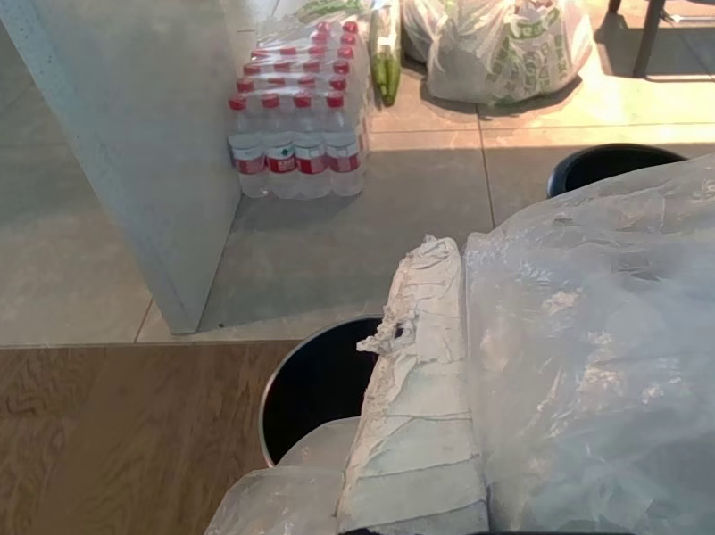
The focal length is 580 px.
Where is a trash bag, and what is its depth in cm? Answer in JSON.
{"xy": [498, 34], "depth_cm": 128.9}
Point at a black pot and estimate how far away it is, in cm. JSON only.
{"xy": [315, 386], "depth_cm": 58.6}
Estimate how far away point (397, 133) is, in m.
1.35
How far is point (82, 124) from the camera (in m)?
0.67
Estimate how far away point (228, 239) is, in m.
1.12
